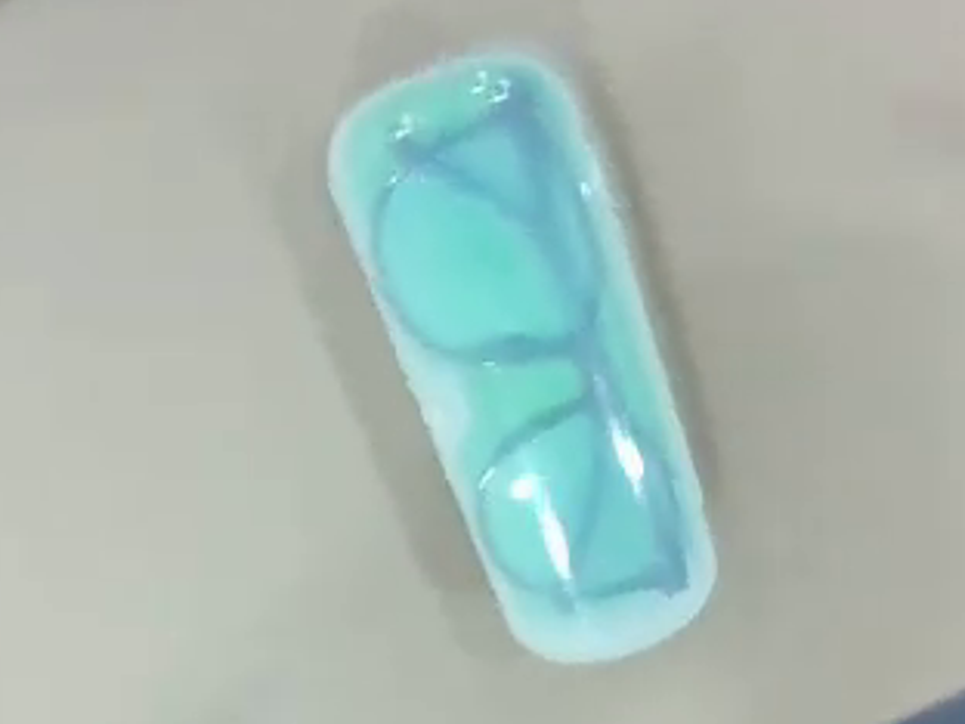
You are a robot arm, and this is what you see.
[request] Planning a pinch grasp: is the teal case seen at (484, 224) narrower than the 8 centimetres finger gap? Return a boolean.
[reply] True
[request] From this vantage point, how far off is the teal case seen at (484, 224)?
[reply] 25.5 centimetres
